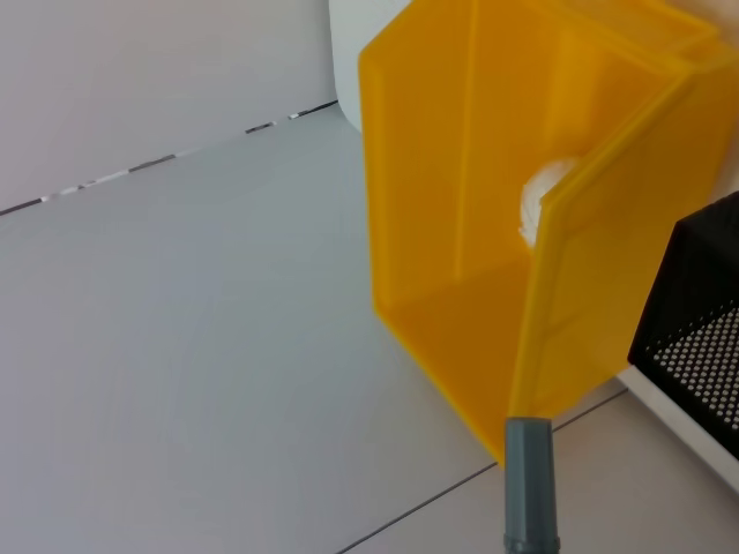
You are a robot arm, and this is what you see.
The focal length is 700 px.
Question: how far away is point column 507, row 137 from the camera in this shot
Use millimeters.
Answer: 413 mm.

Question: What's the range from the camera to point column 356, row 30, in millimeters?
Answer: 608 mm.

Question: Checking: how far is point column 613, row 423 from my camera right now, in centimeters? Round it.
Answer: 46 cm.

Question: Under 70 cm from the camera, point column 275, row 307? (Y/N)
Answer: Y.

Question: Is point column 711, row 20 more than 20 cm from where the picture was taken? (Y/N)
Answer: Y.

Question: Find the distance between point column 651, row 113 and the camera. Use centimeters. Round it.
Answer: 25 cm.

